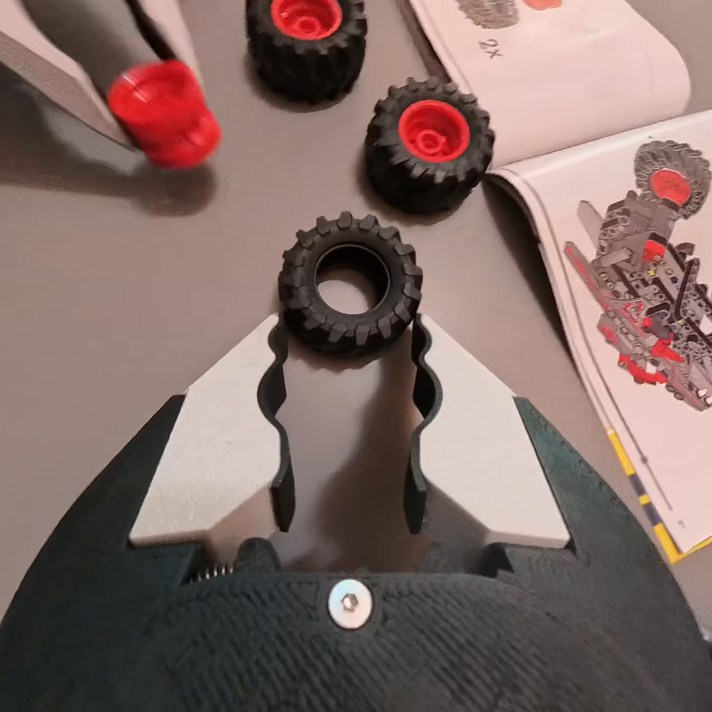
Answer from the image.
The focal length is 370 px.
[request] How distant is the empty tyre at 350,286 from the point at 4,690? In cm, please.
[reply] Roughly 14.3 cm.
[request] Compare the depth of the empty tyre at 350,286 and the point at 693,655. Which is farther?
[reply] the empty tyre at 350,286
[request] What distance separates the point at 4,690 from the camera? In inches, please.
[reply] Somewhere near 1.8 in.
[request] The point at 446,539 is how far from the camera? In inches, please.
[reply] The point at 446,539 sits about 2.8 in away.
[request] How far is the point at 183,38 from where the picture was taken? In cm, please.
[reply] About 12.9 cm from the camera.
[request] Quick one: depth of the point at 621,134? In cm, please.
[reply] Depth: 18.6 cm.
